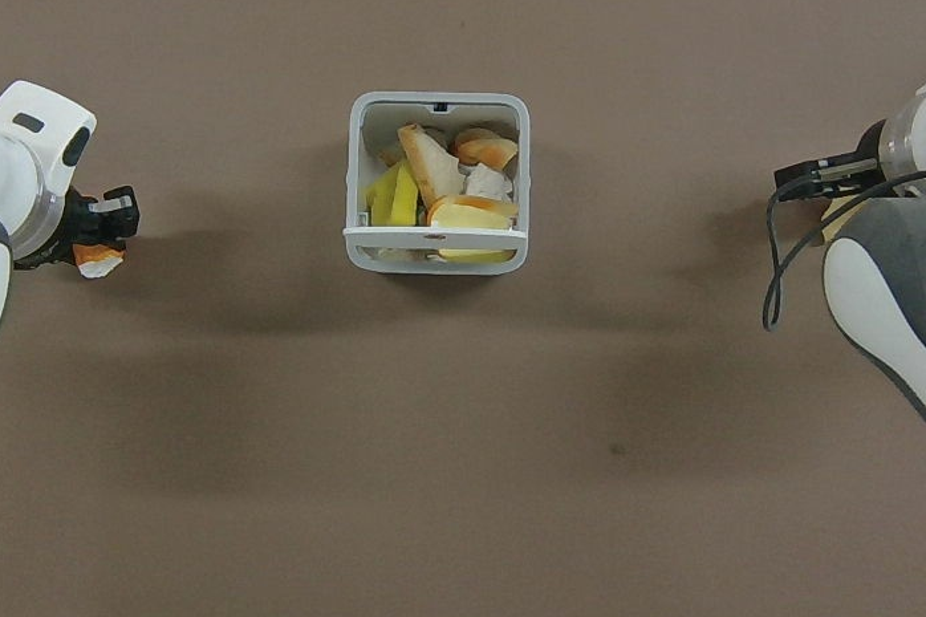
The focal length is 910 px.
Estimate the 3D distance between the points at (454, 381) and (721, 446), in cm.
25.8
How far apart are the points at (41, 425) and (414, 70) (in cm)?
48.1
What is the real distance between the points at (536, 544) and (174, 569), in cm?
33.1
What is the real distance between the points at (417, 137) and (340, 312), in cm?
18.4
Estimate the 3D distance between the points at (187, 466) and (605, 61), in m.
0.555
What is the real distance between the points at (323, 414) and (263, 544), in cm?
12.7
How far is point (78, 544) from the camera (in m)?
0.825
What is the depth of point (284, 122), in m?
0.889
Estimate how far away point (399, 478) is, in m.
0.847
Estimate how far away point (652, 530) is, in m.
0.846
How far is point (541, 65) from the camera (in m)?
0.896
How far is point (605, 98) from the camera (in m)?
0.894
